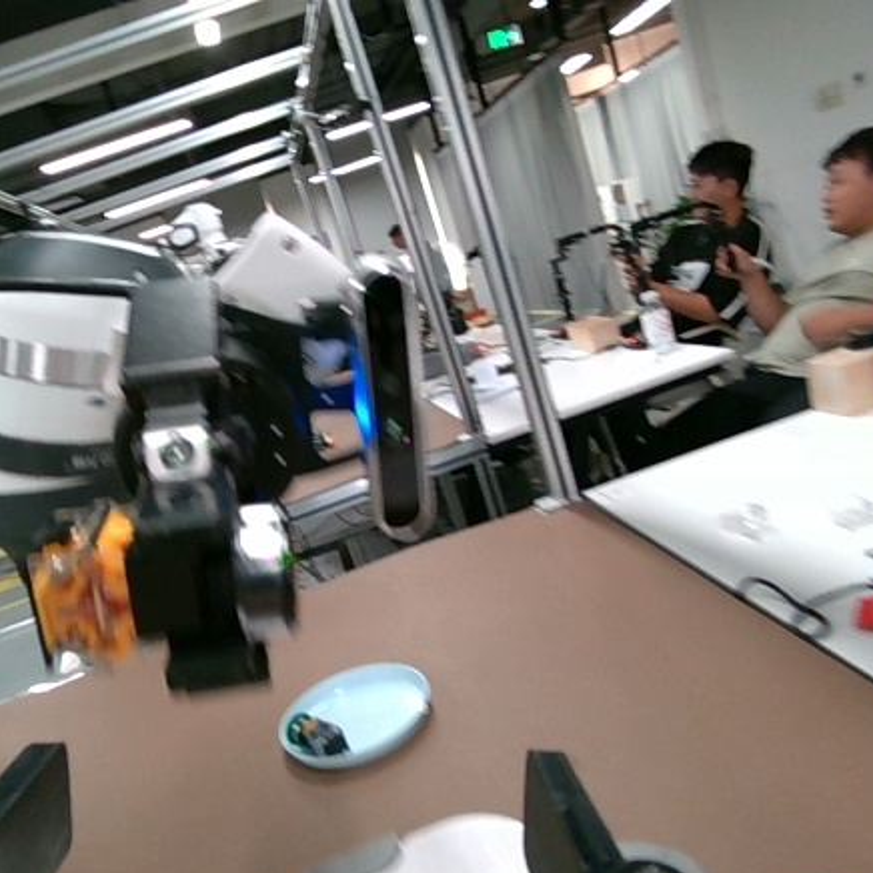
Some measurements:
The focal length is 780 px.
Do you know how far the fingertips are from the switch? Measure in inches. Return JSON. Answer: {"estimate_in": 4.9}
